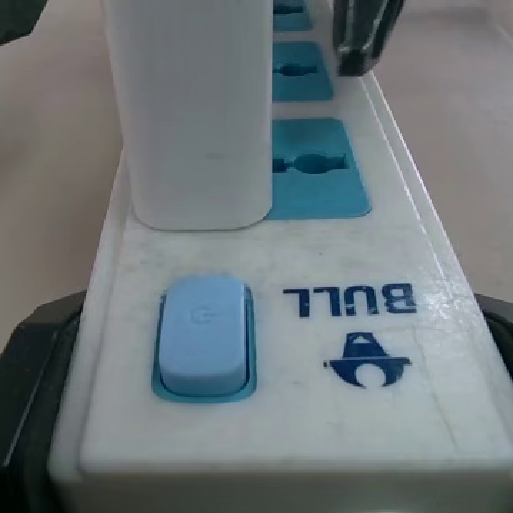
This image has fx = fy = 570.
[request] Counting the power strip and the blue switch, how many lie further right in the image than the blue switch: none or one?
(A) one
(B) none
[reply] (A) one
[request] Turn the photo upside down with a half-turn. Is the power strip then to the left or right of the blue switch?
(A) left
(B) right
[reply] (A) left
